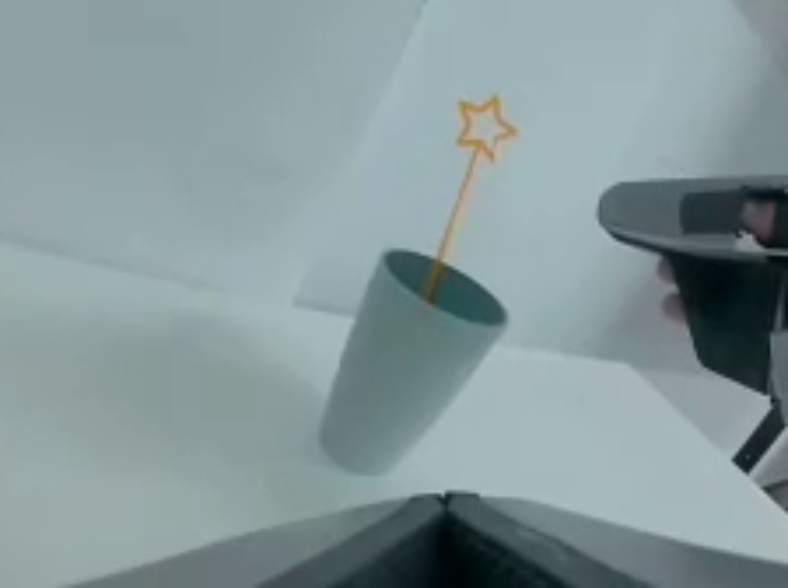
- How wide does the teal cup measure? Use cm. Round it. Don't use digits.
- Seven centimetres
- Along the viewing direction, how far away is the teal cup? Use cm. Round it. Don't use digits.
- Twenty-six centimetres
